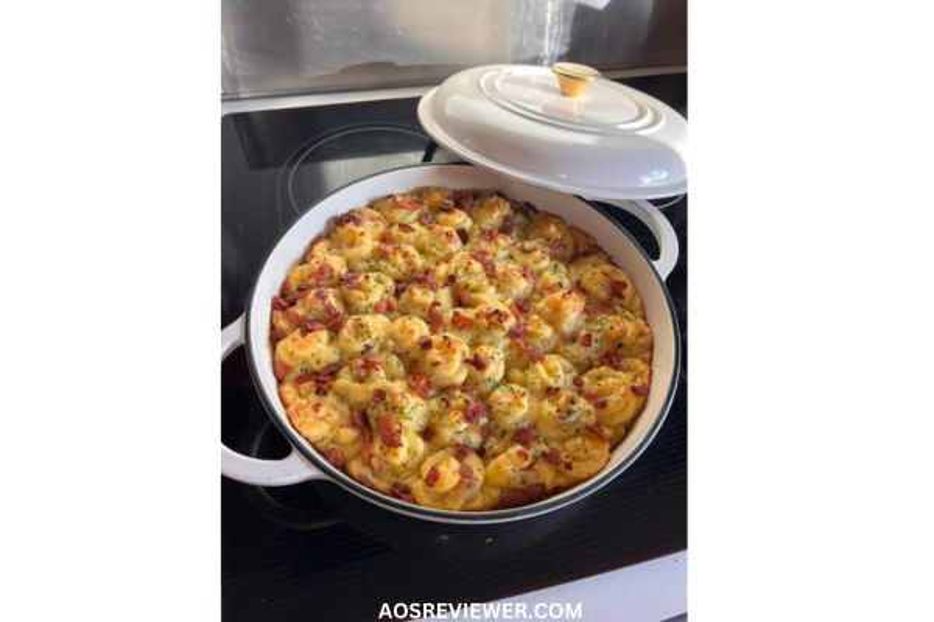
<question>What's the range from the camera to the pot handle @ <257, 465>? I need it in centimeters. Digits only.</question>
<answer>75.2</answer>
